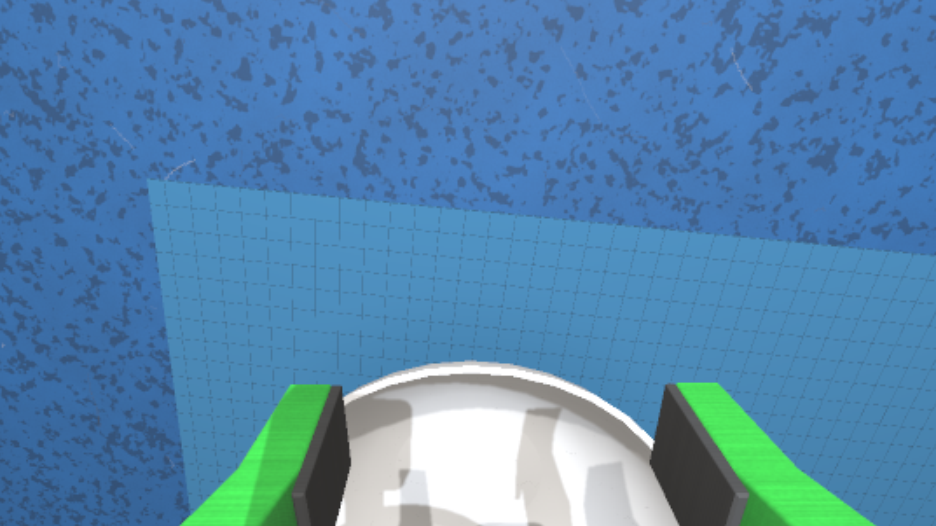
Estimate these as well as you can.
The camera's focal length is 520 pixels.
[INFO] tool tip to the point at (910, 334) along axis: 4.9 in.
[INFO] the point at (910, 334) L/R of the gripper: Right.
